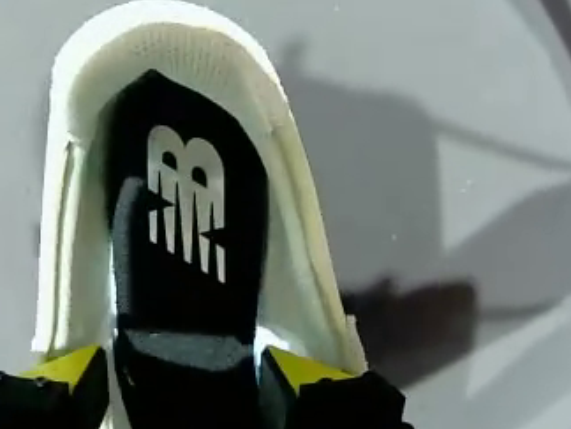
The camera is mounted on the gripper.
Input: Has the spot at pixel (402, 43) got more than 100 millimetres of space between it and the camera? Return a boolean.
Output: True
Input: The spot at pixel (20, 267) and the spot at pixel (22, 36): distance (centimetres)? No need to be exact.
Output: 13 centimetres
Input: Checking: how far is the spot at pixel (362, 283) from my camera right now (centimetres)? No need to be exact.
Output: 21 centimetres
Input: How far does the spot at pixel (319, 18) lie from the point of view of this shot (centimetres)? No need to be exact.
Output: 19 centimetres
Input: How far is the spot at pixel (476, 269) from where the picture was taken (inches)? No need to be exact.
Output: 9 inches
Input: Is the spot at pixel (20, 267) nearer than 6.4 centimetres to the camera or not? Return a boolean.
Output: False
